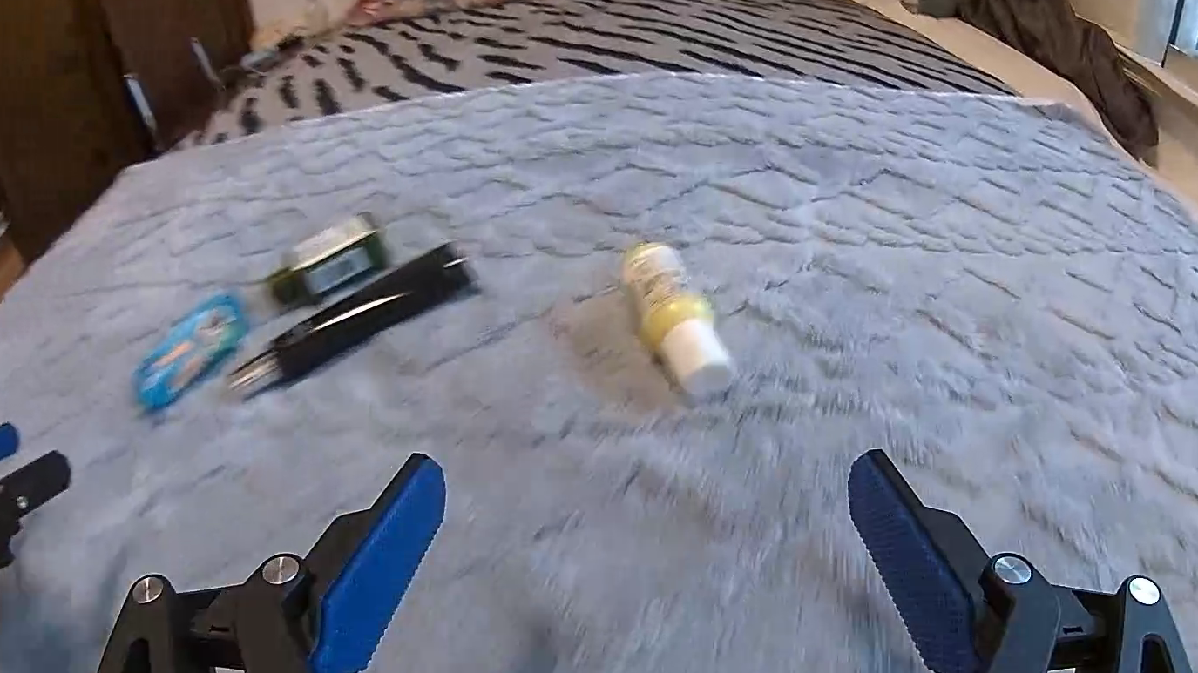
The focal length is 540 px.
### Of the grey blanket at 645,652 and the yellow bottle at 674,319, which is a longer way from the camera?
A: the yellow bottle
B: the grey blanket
A

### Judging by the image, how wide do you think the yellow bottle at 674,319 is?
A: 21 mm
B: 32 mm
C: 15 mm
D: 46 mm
B

